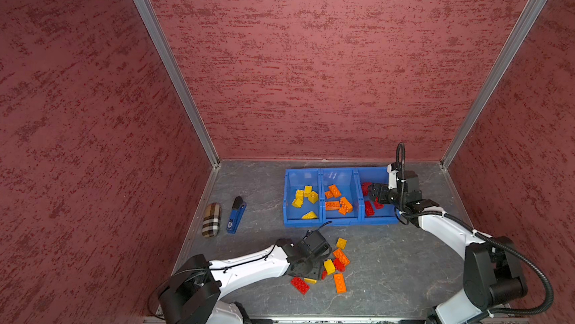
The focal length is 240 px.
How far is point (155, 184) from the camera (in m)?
0.826
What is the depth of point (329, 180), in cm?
115.6
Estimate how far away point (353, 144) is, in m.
1.185
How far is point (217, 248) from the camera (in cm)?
94.5
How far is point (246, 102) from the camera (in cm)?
101.4
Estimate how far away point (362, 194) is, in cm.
96.6
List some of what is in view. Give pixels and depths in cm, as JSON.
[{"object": "plaid brown glasses case", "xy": [212, 213], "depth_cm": 100.2}, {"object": "orange lego", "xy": [339, 280], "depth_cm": 85.7}]
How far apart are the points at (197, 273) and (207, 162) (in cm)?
86.6
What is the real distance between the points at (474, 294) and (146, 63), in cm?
110.8
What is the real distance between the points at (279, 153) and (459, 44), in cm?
86.8
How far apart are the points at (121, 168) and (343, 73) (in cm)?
78.3
